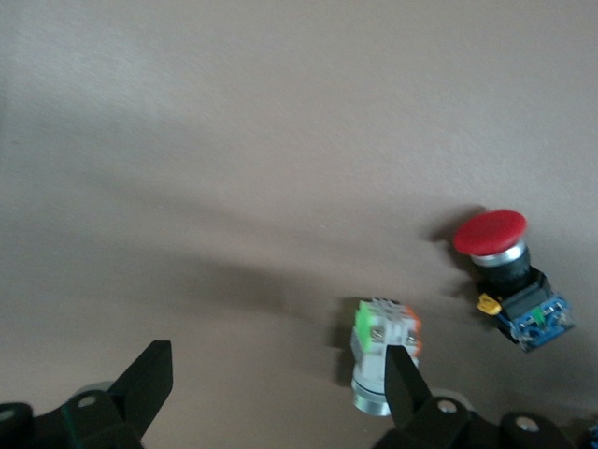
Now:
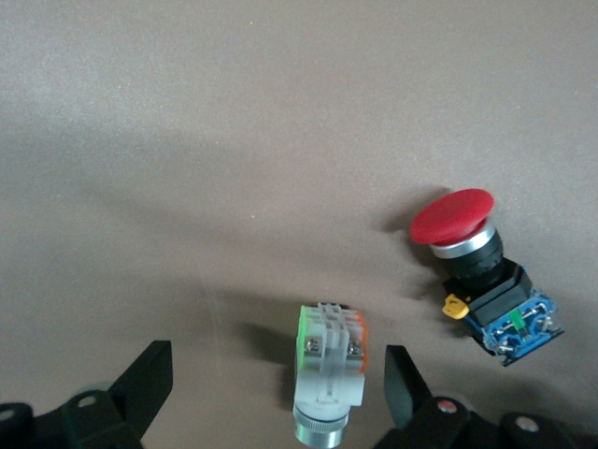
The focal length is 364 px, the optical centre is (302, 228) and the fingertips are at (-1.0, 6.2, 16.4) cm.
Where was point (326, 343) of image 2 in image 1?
[389, 332]
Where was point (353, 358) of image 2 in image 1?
[409, 345]
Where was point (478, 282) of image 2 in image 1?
[509, 285]
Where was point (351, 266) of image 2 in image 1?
[400, 268]
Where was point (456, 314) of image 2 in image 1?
[490, 311]
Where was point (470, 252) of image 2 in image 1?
[506, 263]
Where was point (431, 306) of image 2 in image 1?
[466, 302]
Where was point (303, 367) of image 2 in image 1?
[368, 350]
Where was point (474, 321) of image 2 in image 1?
[503, 316]
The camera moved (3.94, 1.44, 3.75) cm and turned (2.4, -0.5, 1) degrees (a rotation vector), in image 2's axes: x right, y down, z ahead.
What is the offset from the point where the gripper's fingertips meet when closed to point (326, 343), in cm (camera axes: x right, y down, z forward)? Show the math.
Match in image 1: (389, 332)
Lens distortion: small
Corrected for the turn = (389, 332) rotated by (-2.4, 0.5, -1) degrees = (395, 347)
Disparity in x = 395 - 326 = 69 px
Pixels from centre = 395 - 302 = 93 px
Depth = (focal length × move right - pixels from centre × move ahead) / disparity = (364 × 3.94 - 93 × 3.75) / 69 = (1434.16 - 348.75) / 69 = 1085.41 / 69 = 15.7 cm
Right of the camera = (x - centre x) × depth / focal length = (326 - 302) × 15.7 / 364 = 1.0 cm
Down from the camera = (y - centre y) × depth / focal length = (343 - 228) × 15.7 / 364 = 5.0 cm
From the fingertips = (right, down, depth) - fingertips = (1.0, 5.0, 15.7) - (-1.0, 6.2, 16.4) = (2.0, -1.2, -0.7) cm
Between the fingers? maybe
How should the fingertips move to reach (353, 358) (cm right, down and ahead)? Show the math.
Match in image 1: (409, 345)
Lens distortion: small
Corrected for the turn = (409, 345) rotated by (-2.4, 0.5, -1) degrees = (416, 360)
Disparity in x = 416 - 353 = 63 px
Pixels from centre = 416 - 302 = 114 px
Depth = (focal length × move right - pixels from centre × move ahead) / disparity = (364 × 3.94 - 114 × 3.75) / 63 = (1434.16 - 427.5) / 63 = 1006.66 / 63 = 16.0 cm
Right of the camera = (x - centre x) × depth / focal length = (353 - 302) × 16.0 / 364 = 2.2 cm
Down from the camera = (y - centre y) × depth / focal length = (358 - 228) × 16.0 / 364 = 5.7 cm
From the fingertips = (right, down, depth) - fingertips = (2.2, 5.7, 16.0) - (-1.0, 6.2, 16.4) = (3.2, -0.5, -0.4) cm
Between the fingers? maybe
